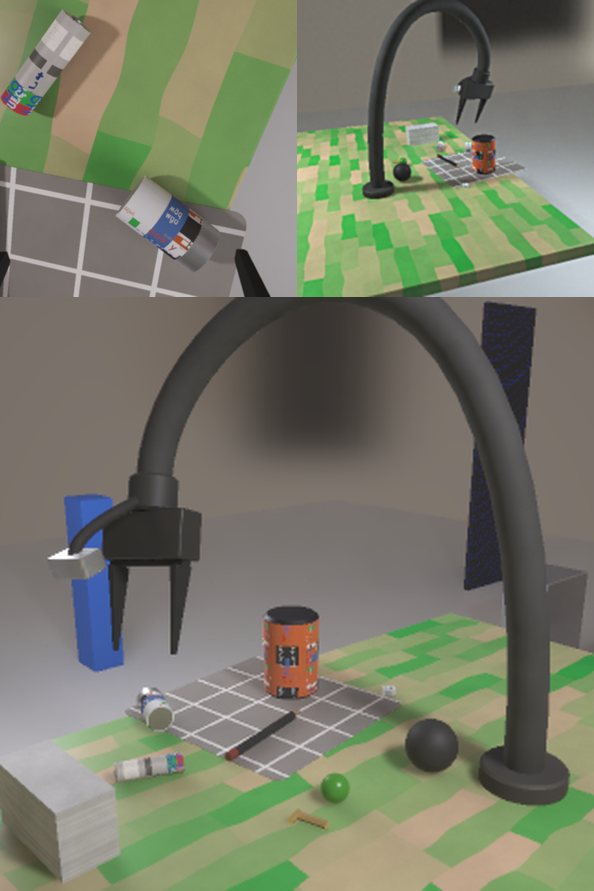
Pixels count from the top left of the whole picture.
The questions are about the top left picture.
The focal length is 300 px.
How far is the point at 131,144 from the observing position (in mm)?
211

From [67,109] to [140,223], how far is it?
0.094 meters

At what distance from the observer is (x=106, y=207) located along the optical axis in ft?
0.729

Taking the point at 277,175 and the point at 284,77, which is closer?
the point at 284,77

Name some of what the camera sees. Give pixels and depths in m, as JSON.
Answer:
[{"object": "battery", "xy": [169, 224], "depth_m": 0.184}]

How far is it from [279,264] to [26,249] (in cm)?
88.5

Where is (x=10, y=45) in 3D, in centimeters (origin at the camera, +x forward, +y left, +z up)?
(20.8, 9.5, 7.1)

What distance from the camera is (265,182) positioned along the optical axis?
87.7 centimetres

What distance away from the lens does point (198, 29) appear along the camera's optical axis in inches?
7.52

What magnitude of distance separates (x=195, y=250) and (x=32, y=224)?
0.127m

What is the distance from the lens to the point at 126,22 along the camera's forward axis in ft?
0.642

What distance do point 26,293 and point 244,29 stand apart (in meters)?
0.255

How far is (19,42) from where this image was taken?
207 millimetres

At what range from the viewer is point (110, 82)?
8.05 inches

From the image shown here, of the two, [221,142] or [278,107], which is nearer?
[221,142]

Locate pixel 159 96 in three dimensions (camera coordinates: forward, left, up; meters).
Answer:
(0.202, -0.007, 0.034)

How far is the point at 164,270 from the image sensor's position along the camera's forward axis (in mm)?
226

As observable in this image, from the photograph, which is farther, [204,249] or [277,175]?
[277,175]
